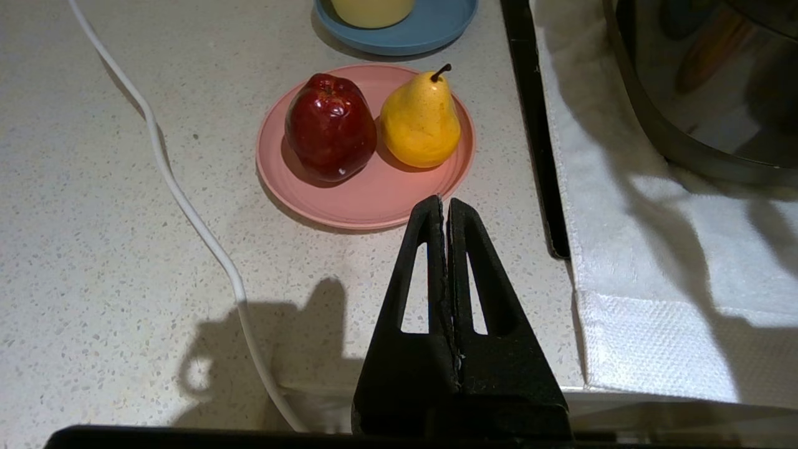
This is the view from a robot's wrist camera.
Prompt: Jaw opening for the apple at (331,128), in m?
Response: 0.068 m

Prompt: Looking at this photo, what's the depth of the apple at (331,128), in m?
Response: 0.306 m

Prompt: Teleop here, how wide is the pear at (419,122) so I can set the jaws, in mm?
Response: 62 mm

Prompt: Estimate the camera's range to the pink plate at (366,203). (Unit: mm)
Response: 340 mm

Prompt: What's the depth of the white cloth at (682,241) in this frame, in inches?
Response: 12.7 in

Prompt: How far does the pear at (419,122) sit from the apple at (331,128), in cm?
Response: 7.0 cm

